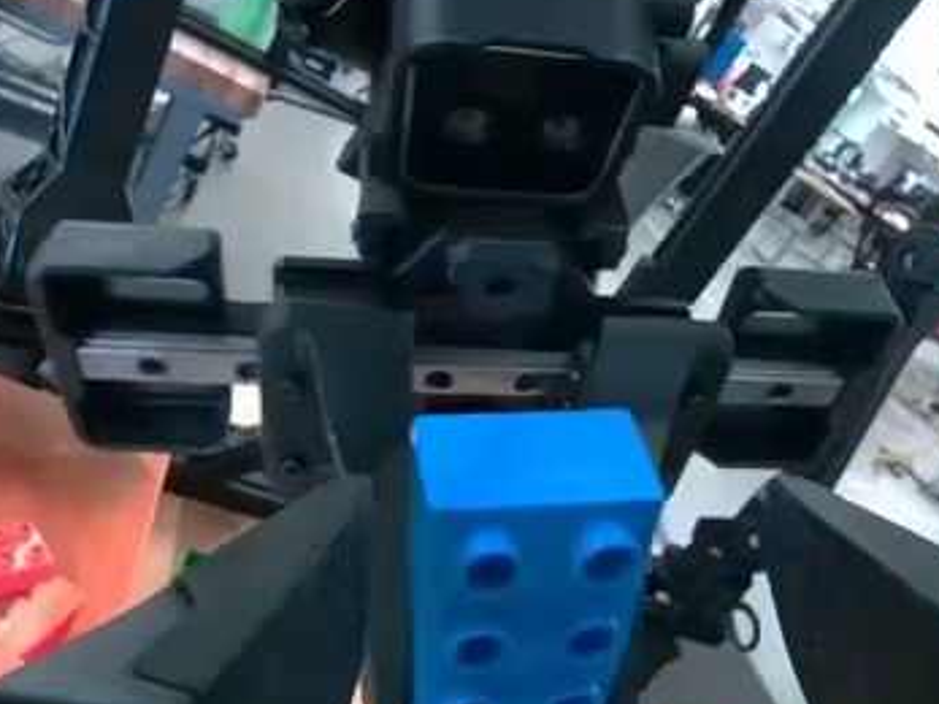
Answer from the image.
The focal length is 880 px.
gripper lateral delta to the blue block @ (539, 491): left: 6 mm
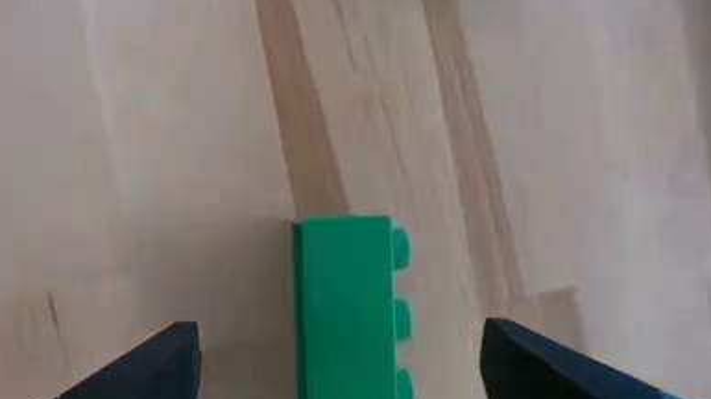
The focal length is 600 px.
gripper lateral delta to the green block @ (349, 248): right: 2 mm
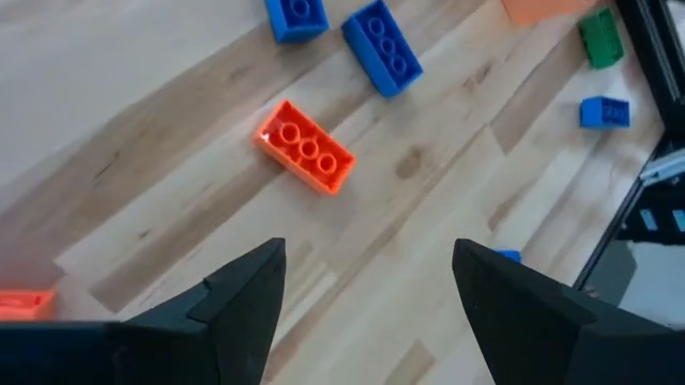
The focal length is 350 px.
gripper lateral delta to the orange block @ (291, 137): left: 45 mm
